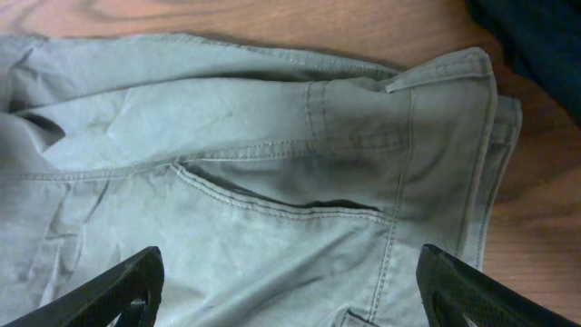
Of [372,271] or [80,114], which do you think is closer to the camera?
[372,271]

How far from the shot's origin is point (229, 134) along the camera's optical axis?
25.5cm

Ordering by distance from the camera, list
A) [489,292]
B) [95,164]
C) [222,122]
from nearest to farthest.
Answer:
1. [489,292]
2. [222,122]
3. [95,164]

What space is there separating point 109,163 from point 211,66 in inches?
5.56

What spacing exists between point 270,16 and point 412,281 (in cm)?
23.8

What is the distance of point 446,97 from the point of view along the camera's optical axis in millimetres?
205

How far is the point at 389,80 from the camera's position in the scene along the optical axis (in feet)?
0.72

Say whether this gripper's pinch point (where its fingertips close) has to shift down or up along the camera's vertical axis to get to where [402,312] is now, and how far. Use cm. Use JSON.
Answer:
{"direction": "down", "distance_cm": 6.4}

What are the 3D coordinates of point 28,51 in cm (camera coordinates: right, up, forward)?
(-30.3, 12.9, 34.1)

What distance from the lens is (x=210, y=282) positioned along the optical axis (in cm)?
23.5

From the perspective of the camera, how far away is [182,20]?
0.945 ft

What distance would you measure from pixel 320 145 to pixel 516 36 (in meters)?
0.14

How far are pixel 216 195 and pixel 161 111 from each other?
0.10m

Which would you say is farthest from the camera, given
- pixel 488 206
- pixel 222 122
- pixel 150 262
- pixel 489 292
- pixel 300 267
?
pixel 222 122

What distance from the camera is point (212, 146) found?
0.854ft

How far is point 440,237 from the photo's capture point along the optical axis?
194mm

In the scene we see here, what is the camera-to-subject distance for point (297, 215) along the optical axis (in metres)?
0.22

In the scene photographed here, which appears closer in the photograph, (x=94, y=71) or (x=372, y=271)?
(x=372, y=271)

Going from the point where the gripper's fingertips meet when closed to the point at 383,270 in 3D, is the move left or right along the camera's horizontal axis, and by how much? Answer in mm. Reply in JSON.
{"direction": "right", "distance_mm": 66}

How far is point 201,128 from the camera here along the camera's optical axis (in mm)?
261

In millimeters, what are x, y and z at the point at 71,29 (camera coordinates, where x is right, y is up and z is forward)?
(-248, 152, 334)

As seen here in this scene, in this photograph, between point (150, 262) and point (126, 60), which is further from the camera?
point (126, 60)

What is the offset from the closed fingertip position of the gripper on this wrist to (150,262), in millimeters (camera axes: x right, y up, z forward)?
(-41, 5, -7)

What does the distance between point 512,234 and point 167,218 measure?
25.4cm

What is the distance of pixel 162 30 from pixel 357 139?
223 mm

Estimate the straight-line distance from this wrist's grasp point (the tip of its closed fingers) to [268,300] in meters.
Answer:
0.15

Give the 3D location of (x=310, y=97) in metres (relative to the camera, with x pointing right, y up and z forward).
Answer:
(0.018, 0.051, 0.234)
